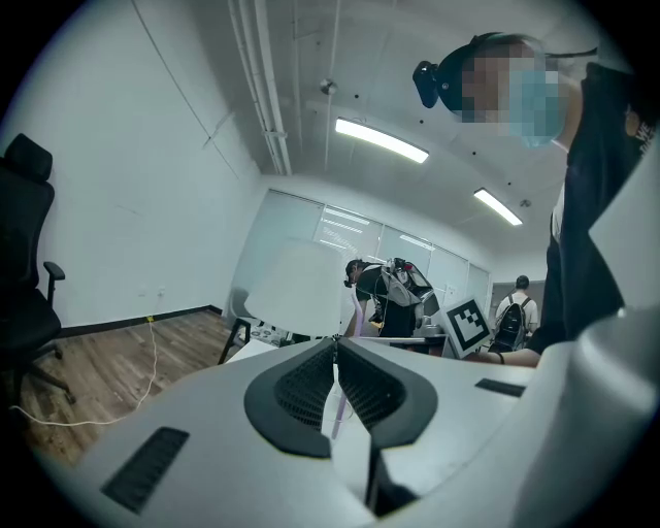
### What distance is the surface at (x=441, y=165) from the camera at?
2181 mm.

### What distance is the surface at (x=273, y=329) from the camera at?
1427 mm.

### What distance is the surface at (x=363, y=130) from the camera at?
1496 mm.

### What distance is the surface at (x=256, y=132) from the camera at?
1943 mm.

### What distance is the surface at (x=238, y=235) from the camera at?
2473 mm.

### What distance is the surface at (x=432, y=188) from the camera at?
2784 mm.

